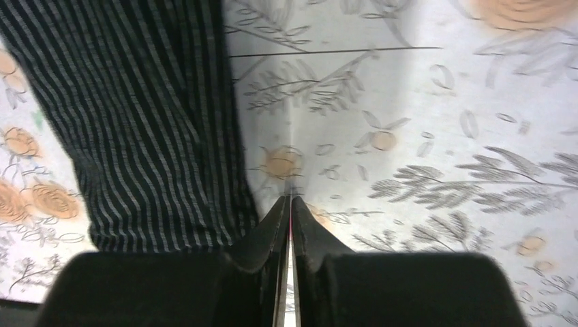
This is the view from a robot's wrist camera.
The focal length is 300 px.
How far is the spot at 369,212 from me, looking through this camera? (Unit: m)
0.151 metres
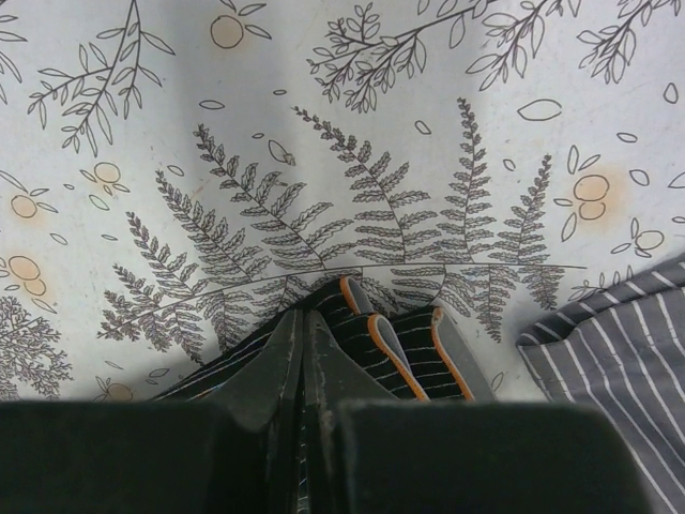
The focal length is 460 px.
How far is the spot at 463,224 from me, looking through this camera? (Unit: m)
0.138 metres
